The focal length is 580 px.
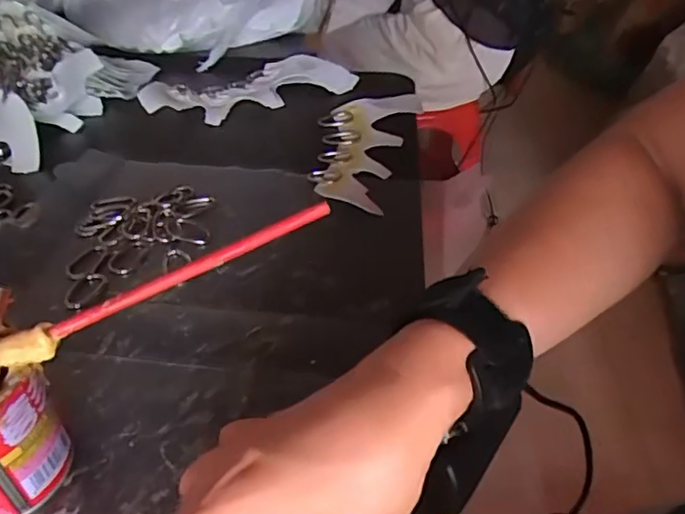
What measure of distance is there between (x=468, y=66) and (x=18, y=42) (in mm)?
921

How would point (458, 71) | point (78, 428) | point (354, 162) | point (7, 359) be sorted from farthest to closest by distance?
1. point (458, 71)
2. point (354, 162)
3. point (78, 428)
4. point (7, 359)

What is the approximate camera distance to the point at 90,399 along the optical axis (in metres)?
0.31

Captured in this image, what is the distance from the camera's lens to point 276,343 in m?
0.34

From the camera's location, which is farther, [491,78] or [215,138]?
[491,78]

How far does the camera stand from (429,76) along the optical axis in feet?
4.14

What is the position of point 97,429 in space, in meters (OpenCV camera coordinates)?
(-0.126, 0.088, 0.299)

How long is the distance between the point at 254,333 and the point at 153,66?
1.358 ft

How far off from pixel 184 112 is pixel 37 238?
0.652ft

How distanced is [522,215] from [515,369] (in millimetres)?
73

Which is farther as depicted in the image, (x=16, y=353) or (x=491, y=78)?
(x=491, y=78)

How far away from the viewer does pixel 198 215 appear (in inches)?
17.07

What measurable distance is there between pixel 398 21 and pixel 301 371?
1.11 m

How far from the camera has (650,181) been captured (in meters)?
0.26

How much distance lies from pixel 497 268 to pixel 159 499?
18.6cm

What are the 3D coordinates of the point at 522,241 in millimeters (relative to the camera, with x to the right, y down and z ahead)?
(78, -7, 253)

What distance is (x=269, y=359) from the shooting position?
1.078 feet

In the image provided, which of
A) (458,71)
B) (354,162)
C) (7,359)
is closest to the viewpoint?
(7,359)

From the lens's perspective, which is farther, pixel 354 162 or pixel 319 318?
pixel 354 162

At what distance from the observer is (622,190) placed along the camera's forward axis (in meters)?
0.26

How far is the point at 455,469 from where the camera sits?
24.2cm

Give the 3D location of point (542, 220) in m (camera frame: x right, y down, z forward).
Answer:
(0.089, -0.016, 0.258)

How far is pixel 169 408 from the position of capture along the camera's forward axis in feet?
1.00
